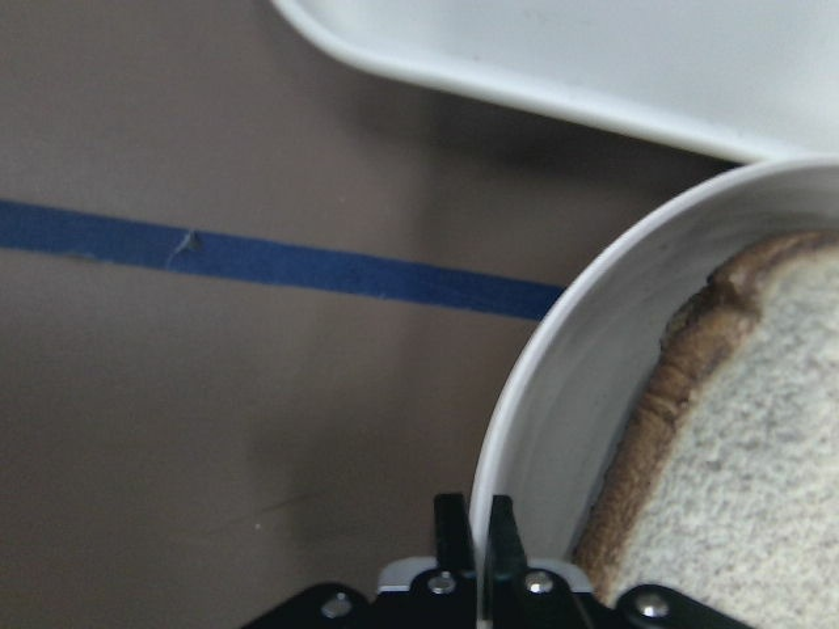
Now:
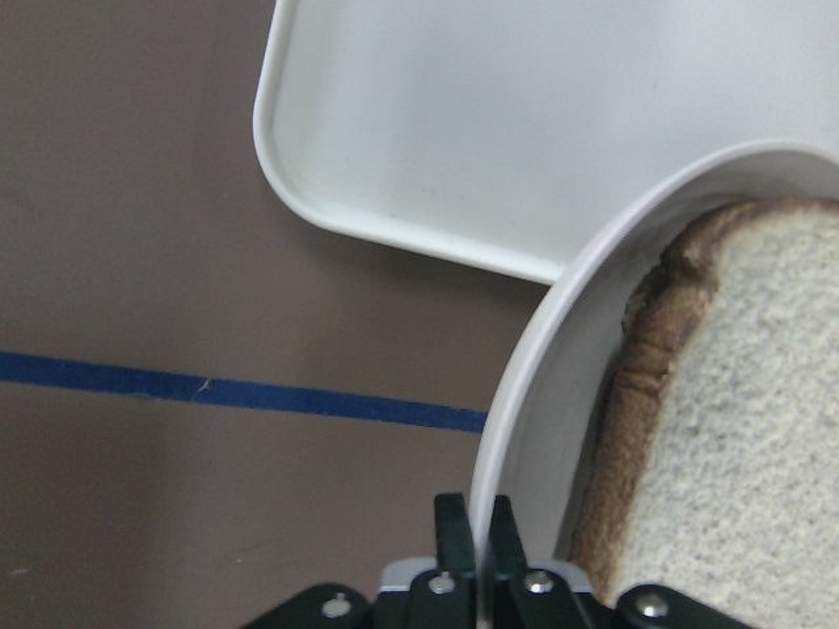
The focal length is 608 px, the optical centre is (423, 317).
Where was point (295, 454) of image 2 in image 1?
[337, 359]
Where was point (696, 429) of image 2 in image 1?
moved
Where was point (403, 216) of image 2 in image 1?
out of view
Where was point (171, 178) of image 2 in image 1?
out of view
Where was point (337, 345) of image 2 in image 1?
[396, 180]
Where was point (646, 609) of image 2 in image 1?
on the gripper
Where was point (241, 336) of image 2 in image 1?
[240, 159]
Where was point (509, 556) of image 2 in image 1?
on the gripper
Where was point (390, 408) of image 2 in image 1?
[482, 288]
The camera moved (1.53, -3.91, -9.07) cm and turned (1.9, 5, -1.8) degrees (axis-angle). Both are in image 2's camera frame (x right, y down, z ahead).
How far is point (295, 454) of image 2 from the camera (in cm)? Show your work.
Match in image 1: (337, 359)
Lens distortion: small
Without the rotation = (337, 359) rotated by (-1.9, -5, 1.8) degrees = (280, 377)
Shift in y = 377 - 454 = -77 px
Pixels from centre = 377 - 317 = 60 px
Depth = (focal length · move down - pixels from centre · move ahead) / shift = (608 · (-3.91) - 60 · (-9.07)) / (-77) = (-2377.28 - (-544.2)) / (-77) = -1833.08 / (-77) = 23.8 cm
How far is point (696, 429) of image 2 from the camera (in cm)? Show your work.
Match in image 1: it moved, so can't triangulate
Depth ≈ 16.1 cm
